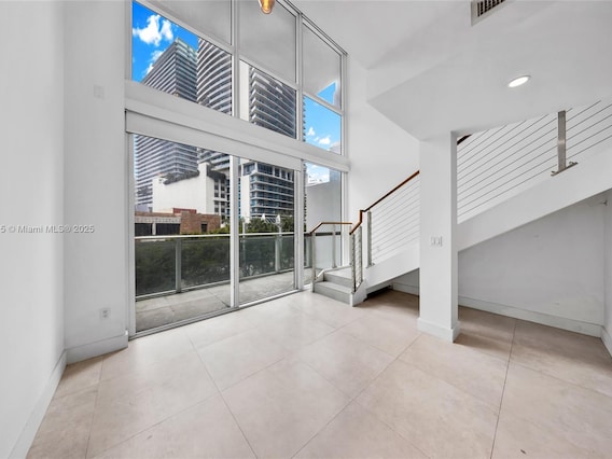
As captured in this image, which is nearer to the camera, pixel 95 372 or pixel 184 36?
pixel 95 372

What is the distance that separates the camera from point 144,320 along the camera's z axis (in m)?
2.89

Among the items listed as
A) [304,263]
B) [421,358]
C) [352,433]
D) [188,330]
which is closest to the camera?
[352,433]

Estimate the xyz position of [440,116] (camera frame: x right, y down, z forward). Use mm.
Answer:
(1287, -1085, 2229)

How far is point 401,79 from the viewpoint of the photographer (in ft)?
5.78

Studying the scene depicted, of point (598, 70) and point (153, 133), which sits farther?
point (153, 133)

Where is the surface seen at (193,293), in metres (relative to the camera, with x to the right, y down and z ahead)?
(-1.89, 1.07, 3.74)

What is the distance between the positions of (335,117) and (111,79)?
3988 mm

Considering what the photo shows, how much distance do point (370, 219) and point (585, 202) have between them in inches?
95.6

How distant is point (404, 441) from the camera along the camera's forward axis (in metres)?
1.35

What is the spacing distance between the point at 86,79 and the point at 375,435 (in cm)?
376

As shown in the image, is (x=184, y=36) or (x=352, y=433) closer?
(x=352, y=433)

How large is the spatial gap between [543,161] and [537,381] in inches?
100

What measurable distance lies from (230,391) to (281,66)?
4.78 meters

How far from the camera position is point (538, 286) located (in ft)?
9.80

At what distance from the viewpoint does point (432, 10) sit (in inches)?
59.6

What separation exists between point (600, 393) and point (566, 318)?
1409mm

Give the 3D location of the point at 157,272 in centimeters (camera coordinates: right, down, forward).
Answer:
(-207, 59, 310)

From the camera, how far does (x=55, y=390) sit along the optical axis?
1706 millimetres

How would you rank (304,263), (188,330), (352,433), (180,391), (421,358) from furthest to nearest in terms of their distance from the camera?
(304,263)
(188,330)
(421,358)
(180,391)
(352,433)

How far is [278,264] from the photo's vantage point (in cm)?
437

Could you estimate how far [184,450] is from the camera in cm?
127

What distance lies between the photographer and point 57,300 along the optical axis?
185 cm
